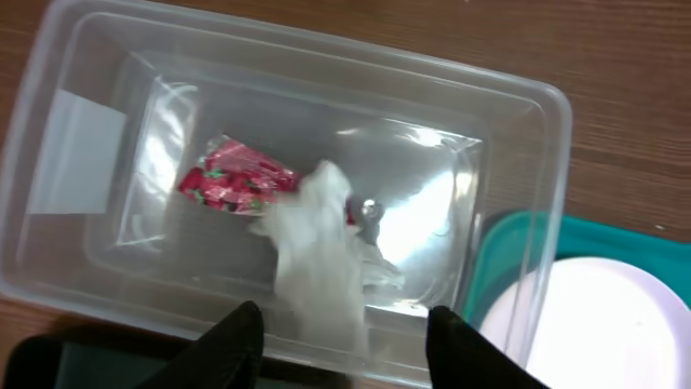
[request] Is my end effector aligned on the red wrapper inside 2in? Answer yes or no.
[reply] No.
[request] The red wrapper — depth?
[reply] 10.0in.
